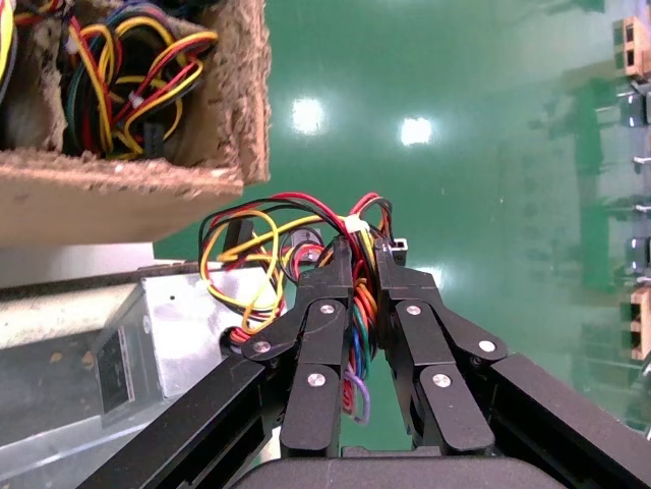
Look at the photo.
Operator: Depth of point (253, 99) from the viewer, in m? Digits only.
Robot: 0.277
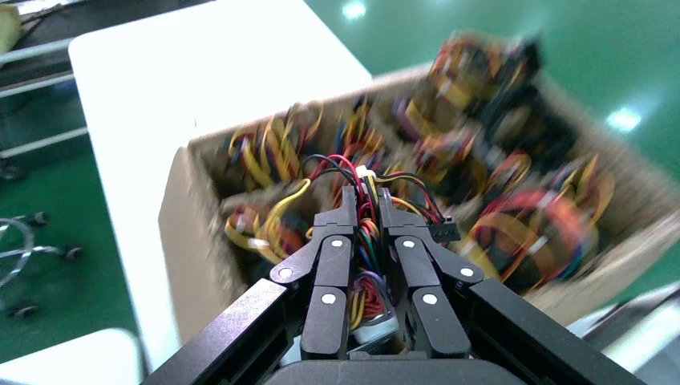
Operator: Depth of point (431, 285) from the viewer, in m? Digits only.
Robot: 0.093
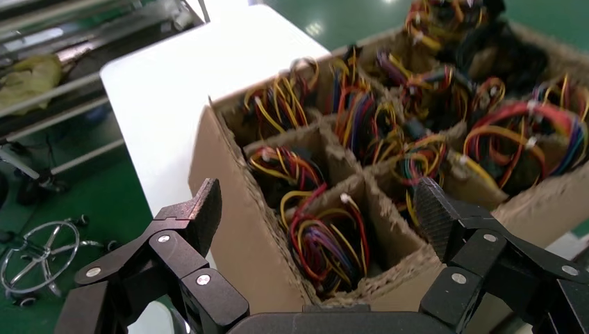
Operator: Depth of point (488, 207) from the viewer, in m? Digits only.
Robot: 0.275
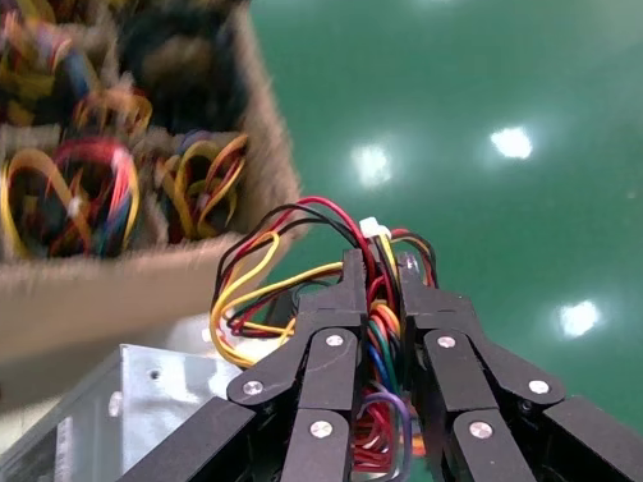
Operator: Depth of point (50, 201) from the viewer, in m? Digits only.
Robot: 0.376
